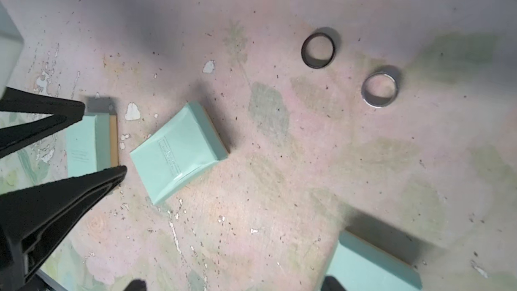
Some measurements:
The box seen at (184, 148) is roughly 4.8 centimetres across.
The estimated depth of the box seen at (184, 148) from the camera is 23.5 centimetres.
